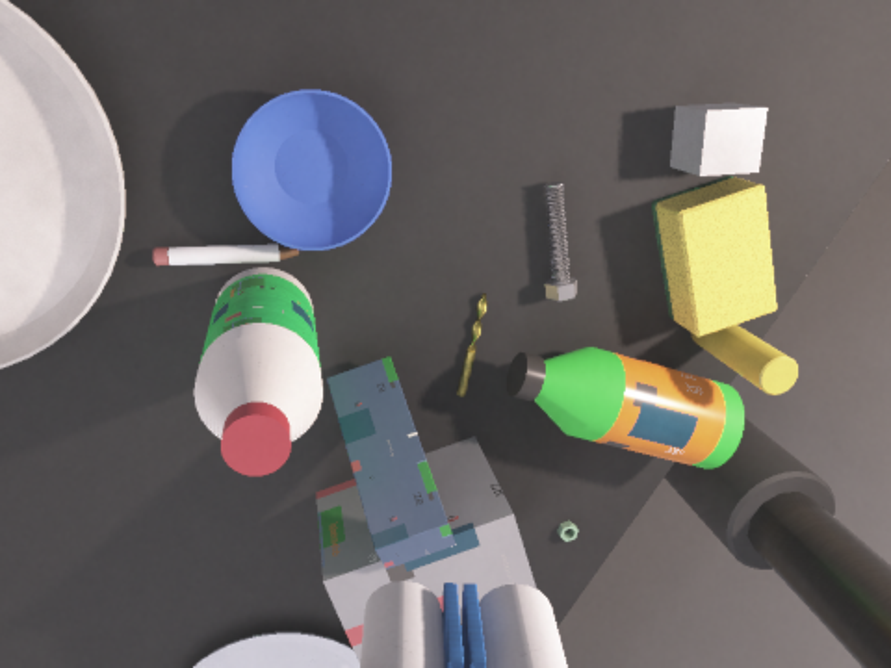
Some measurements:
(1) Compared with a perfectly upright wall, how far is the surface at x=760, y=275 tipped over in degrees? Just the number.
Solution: 90
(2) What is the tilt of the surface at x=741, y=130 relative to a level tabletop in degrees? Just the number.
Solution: 0
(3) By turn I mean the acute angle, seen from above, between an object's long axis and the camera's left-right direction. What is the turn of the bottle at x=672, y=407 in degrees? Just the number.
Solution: 20
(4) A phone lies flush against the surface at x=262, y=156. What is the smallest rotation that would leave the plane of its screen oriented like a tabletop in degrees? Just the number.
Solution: 30
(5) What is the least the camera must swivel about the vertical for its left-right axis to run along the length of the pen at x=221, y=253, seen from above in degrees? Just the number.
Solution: 2
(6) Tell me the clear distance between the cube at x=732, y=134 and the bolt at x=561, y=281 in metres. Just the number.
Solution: 0.074
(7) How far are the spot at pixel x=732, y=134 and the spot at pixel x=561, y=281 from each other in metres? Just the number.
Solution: 0.132
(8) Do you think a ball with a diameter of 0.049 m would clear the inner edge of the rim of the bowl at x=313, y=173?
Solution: Yes.
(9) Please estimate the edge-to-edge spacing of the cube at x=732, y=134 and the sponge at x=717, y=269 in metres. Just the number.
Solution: 0.008
